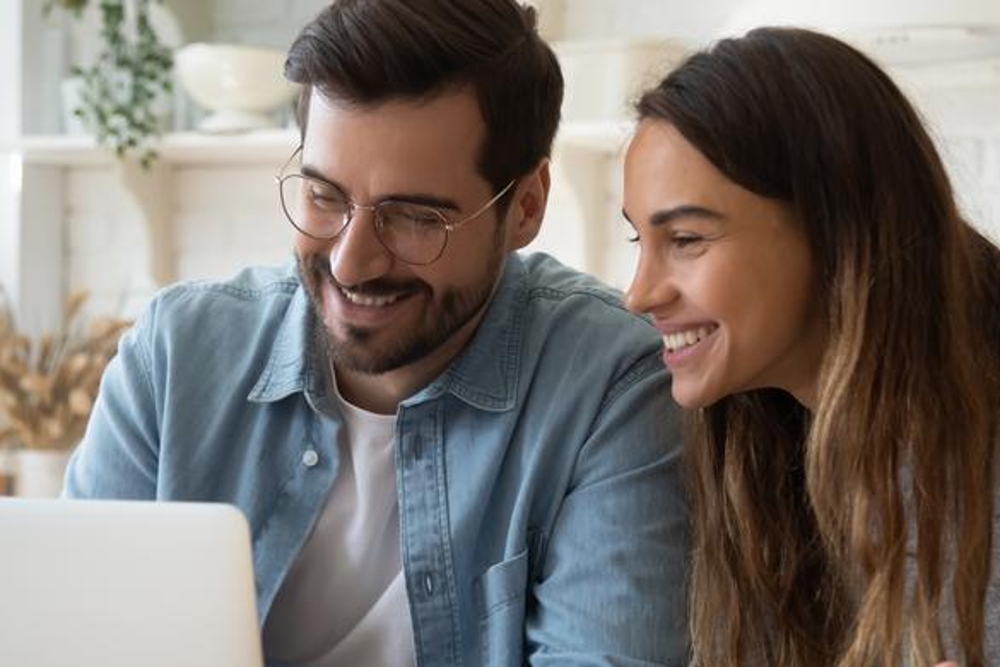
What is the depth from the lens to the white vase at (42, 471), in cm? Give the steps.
Opposite edges: (14, 474), (65, 474)
Actual span parallel to the image plane ≈ 7.5 cm
Span in pixels = 65 − 14 = 51 px
Focal length ≈ 1750 px
Depth = focal length × actual span / span in pixels = 1750 × 7.5 / 51 = 257.4 cm
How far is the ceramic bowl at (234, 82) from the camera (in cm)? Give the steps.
Opposite edges: (181, 85), (295, 86)
Actual span parallel to the image plane ≈ 17.5 cm
Span in pixels = √((295 − 181)² + (86 − 85)²) = 114 px
Depth = focal length × actual span / span in pixels = 1750 × 17.5 / 114 = 268.6 cm
